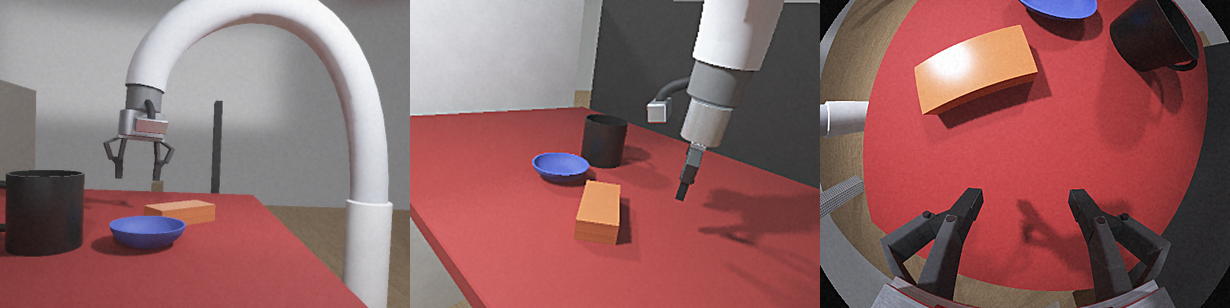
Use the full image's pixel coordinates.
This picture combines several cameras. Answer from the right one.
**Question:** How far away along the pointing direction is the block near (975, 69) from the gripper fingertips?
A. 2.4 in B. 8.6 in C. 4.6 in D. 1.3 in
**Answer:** D

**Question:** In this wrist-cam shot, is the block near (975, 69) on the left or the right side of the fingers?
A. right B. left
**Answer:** B

